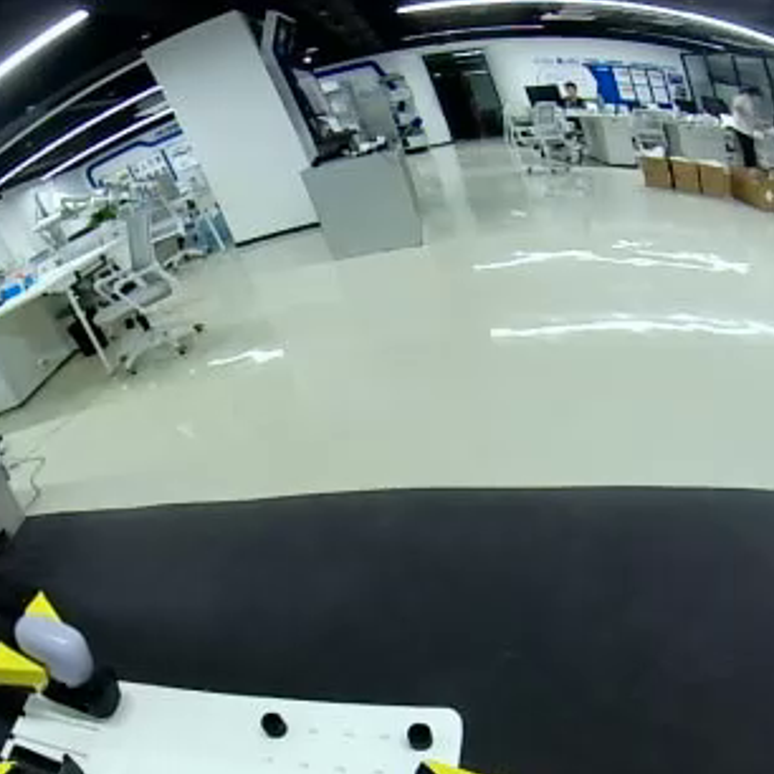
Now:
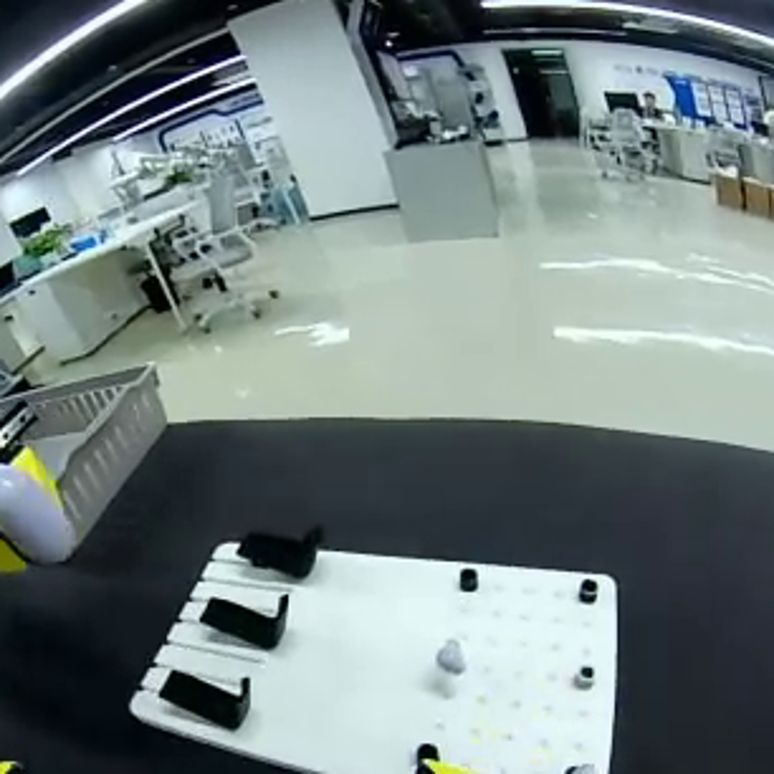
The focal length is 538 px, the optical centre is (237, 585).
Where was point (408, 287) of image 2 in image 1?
[333, 306]
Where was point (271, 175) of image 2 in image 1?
[196, 204]
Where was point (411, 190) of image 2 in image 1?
[330, 208]
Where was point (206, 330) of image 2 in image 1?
[132, 371]
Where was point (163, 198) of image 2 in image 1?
[87, 237]
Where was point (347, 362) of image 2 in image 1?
[272, 393]
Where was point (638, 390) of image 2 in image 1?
[574, 389]
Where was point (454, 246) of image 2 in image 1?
[379, 259]
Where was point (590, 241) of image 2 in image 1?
[518, 238]
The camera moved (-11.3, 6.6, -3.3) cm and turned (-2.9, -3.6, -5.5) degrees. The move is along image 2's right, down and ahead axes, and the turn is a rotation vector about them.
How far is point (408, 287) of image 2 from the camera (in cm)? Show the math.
In image 1: (333, 306)
Lens distortion: too large to triangulate
Depth: about 259.9 cm
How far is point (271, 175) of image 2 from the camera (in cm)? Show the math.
In image 1: (196, 204)
Lens distortion: too large to triangulate
Depth: about 428.2 cm
